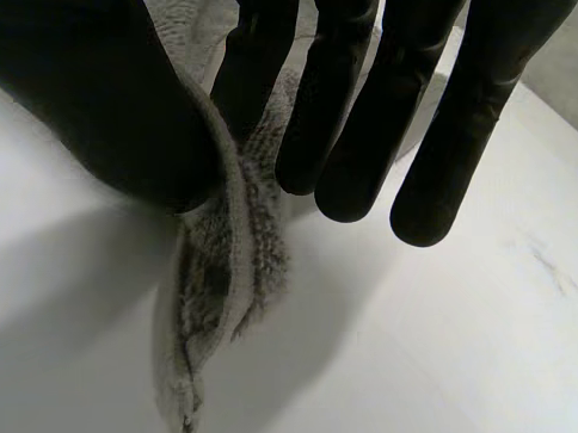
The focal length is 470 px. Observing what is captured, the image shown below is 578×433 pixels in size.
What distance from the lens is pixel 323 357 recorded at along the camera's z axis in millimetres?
162

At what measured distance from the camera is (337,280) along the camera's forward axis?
0.621 ft

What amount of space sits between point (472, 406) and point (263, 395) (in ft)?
0.301

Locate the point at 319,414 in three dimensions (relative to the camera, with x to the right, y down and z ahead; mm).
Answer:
(10, 63, 147)

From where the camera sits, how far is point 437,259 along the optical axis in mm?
236

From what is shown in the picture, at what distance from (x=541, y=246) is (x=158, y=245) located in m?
0.257

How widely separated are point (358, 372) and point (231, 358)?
4.9 centimetres

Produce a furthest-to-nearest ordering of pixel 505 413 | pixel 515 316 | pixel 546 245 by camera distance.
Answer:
pixel 546 245 > pixel 515 316 > pixel 505 413

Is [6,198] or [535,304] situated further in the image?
[535,304]

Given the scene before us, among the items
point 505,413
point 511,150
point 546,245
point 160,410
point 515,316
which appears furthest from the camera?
point 511,150

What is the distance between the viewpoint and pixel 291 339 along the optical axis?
0.160m

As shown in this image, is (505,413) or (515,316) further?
(515,316)

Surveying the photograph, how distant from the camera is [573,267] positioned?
314mm

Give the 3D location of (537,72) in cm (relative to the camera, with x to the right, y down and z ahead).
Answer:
(31.4, -18.2, 60.4)

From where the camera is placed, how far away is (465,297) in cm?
22.7

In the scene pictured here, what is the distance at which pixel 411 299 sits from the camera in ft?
0.674

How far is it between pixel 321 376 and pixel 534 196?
0.278 metres

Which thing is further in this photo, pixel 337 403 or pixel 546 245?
pixel 546 245

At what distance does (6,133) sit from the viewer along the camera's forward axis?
0.154 meters

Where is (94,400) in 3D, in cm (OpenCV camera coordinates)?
(-5.0, 4.7, 11.8)

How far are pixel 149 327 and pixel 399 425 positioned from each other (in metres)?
0.091

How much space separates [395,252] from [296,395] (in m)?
0.097

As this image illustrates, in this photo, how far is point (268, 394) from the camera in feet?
0.467
